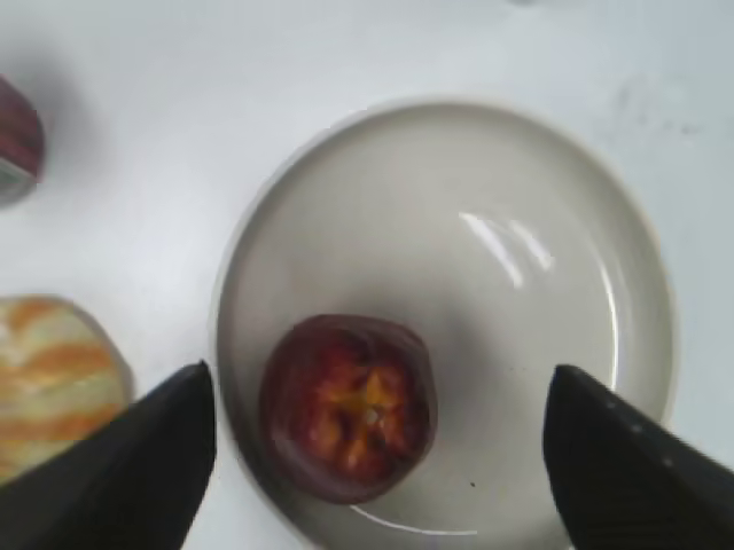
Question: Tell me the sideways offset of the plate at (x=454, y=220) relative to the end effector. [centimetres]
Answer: Right by 3.9 cm

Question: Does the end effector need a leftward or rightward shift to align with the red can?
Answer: Left

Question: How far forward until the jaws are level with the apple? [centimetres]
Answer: Around 6.0 cm

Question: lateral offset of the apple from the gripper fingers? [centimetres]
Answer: Left by 0.9 cm

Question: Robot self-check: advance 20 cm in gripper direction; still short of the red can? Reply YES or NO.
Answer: NO

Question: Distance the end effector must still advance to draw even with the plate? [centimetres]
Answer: Around 16.0 cm

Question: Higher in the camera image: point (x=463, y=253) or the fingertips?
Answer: Point (x=463, y=253)

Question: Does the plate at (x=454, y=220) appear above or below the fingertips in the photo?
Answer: Above

